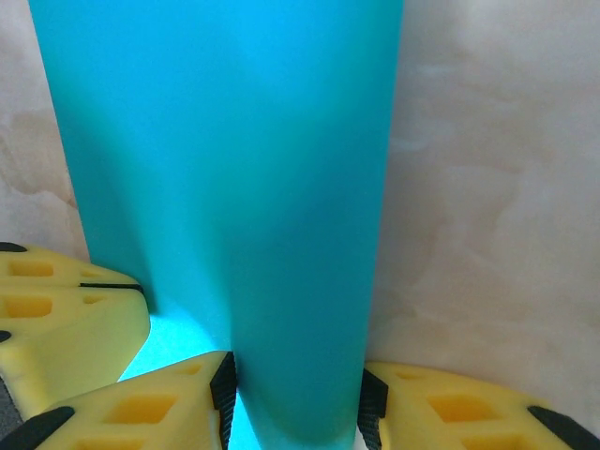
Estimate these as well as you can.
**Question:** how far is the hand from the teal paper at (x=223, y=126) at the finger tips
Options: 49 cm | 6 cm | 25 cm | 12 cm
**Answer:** 6 cm

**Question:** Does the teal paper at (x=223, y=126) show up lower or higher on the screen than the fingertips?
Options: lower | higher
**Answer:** higher

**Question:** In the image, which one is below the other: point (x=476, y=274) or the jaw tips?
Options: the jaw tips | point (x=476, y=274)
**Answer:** the jaw tips

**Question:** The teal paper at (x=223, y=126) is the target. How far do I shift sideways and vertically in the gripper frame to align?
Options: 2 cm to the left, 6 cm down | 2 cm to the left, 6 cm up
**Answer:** 2 cm to the left, 6 cm up

